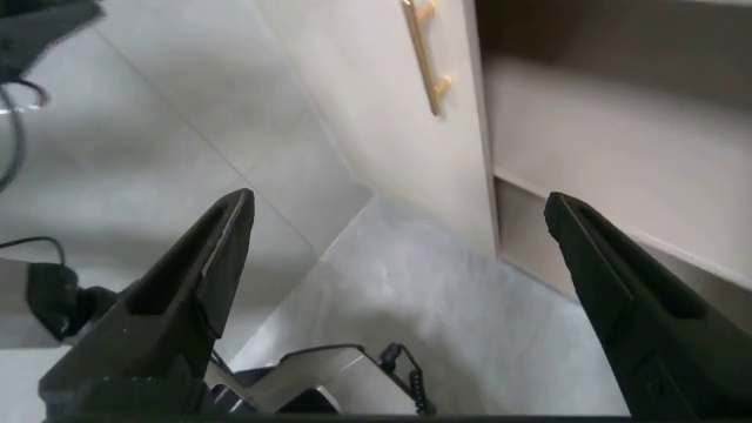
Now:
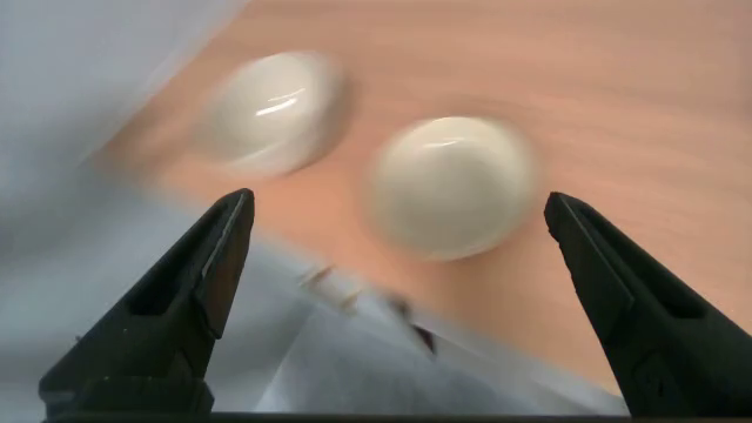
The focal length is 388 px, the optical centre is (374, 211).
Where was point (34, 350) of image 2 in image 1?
[97, 138]
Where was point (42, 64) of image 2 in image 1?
out of view
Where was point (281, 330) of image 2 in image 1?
[326, 228]
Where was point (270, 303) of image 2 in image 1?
[322, 193]
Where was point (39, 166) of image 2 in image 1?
out of view
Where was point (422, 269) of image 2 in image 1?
out of view
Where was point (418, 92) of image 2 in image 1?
out of view
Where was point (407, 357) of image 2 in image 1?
[453, 275]
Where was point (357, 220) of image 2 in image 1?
out of view
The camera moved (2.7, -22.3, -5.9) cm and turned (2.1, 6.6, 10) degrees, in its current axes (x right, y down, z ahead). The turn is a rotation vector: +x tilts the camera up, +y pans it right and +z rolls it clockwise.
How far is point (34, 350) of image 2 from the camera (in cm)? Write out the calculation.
In image 1: (97, 138)
Lens distortion: small
Without the rotation = (97, 138) rotated by (-2.1, -6.6, -10) degrees = (16, 204)
Shift in y = 204 - 350 = -146 px
Pixels from centre = 204 - 211 = -7 px
Depth = (focal length * move down - pixels from centre * move ahead) / shift = (388 * (-22.3) - (-7) * (-5.9)) / (-146) = (-8652.4 - 41.3) / (-146) = -8693.7 / (-146) = 59.5 cm
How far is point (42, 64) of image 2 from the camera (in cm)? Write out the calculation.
In image 1: out of view, so can't triangulate
Depth by eye ≈ 48.9 cm
